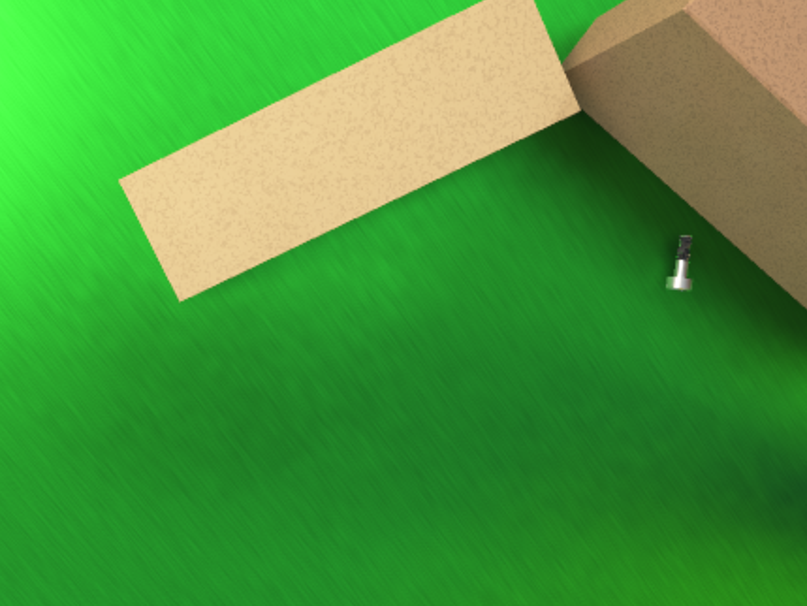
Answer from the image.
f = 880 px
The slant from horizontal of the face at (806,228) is 90 deg.
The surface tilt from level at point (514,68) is 12 deg.
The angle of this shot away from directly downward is 14 deg.
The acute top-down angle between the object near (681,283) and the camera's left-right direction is 83 deg.
